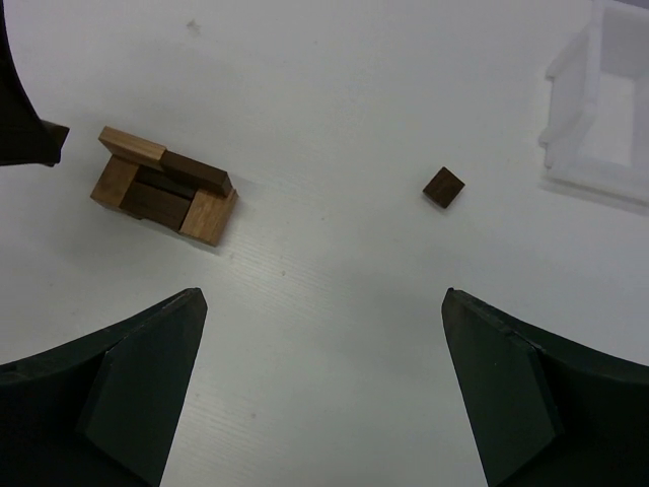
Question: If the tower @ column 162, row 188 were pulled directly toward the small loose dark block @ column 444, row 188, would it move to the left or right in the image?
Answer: right

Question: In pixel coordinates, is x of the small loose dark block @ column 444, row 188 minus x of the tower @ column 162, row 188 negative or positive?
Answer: positive

